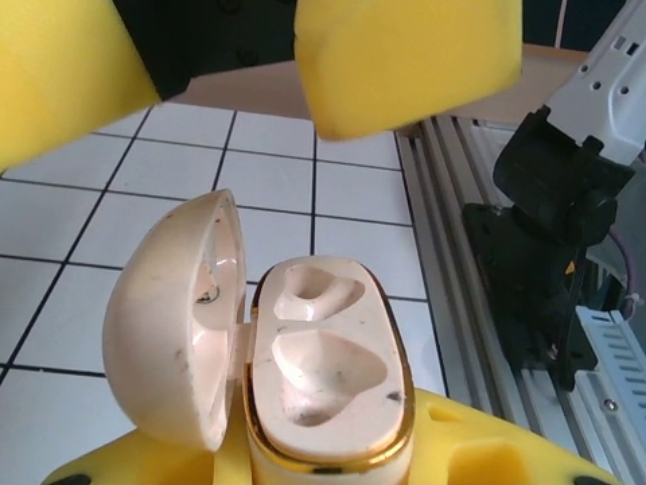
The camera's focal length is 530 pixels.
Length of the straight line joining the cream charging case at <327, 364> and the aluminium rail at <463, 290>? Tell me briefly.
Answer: They're about 41.1 centimeters apart.
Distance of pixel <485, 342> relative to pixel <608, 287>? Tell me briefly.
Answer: Looks like 15.9 centimeters.
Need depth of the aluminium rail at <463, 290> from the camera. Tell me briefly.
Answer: It's 46.9 centimeters away.
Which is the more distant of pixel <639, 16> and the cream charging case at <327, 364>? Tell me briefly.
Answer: Pixel <639, 16> is the farther one.
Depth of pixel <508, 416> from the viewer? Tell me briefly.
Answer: It's 37.9 centimeters away.
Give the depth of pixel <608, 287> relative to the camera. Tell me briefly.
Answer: It's roughly 49.7 centimeters from the lens.
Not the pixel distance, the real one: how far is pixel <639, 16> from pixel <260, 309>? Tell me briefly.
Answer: They're about 36.6 centimeters apart.
